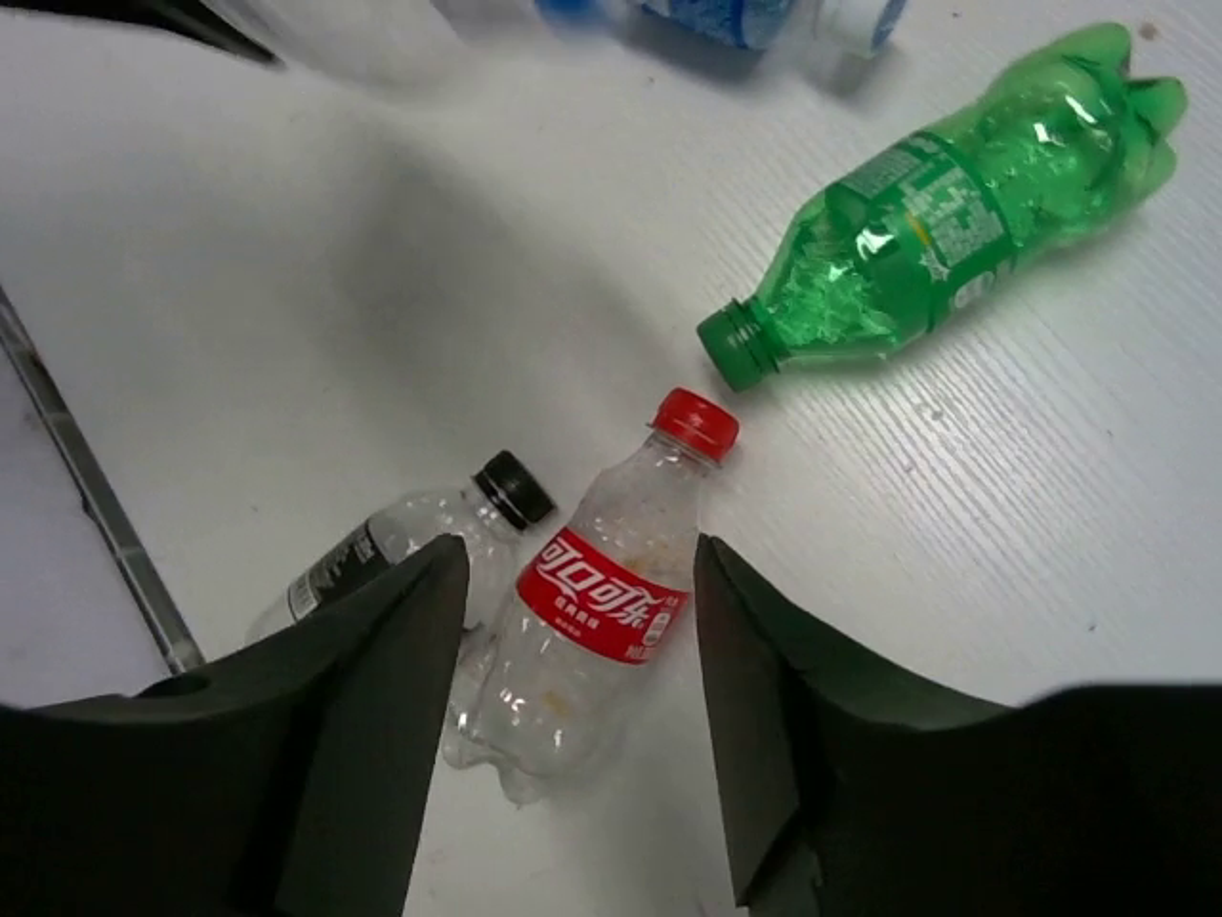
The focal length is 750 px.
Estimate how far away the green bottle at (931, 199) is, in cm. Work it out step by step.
Physical size ≈ 5.6 cm
Edges: (896, 146), (990, 287)
Size in the image = √((990 − 896)² + (287 − 146)²) = 169 px
Distance = focal length × physical size / size in the image = 750 × 5.6 / 169 = 24.9 cm
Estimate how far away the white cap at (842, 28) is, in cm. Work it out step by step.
Physical size ≈ 2.7 cm
Edges: (816, 28), (892, 28)
Size in the image = 892 − 816 = 76 px
Distance = focal length × physical size / size in the image = 750 × 2.7 / 76 = 26.6 cm
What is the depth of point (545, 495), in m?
0.304
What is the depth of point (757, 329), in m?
0.261
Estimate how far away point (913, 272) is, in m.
0.236
